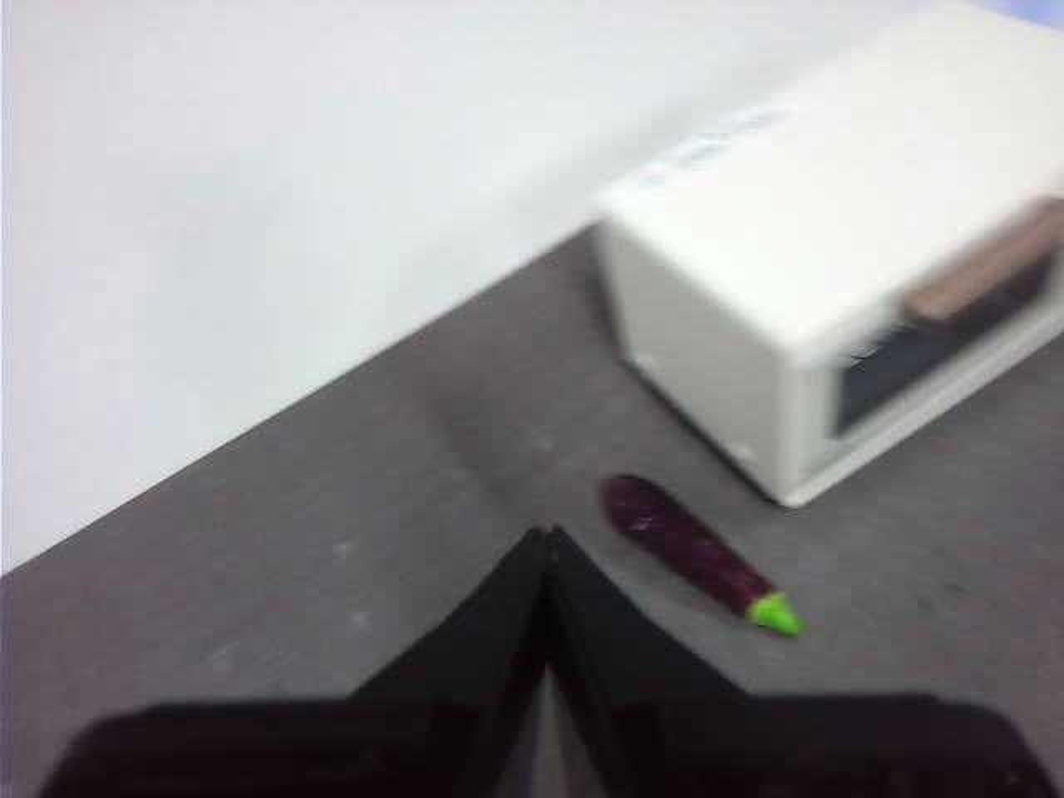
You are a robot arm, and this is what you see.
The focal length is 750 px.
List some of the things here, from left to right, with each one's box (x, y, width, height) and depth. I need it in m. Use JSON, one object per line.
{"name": "white toaster oven", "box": [597, 5, 467, 500], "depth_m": 0.450}
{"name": "purple eggplant", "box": [603, 475, 198, 160], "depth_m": 0.567}

